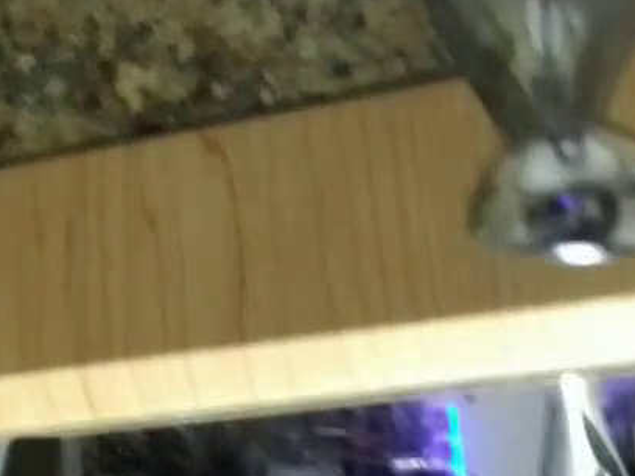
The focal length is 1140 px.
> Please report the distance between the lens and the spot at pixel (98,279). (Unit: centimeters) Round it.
Estimated at 27cm.
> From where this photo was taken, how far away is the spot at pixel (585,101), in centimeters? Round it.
Depth: 19cm.
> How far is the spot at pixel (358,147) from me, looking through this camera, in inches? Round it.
10in or so.
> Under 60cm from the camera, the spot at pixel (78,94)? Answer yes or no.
yes
